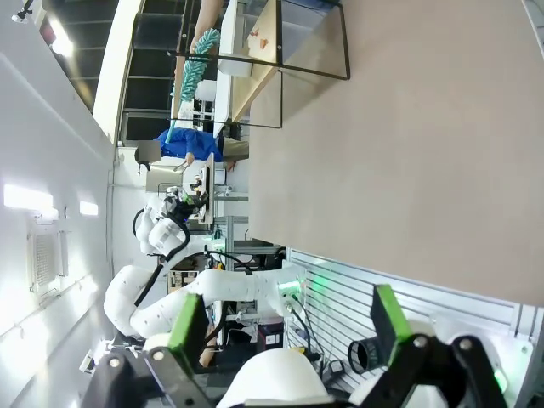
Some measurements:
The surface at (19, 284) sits 193 centimeters from the camera.
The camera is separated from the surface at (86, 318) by 366 centimeters.
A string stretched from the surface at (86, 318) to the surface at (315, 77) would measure 447 centimeters.
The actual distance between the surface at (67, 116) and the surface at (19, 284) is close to 202 centimeters.
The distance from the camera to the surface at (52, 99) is 242 centimeters.
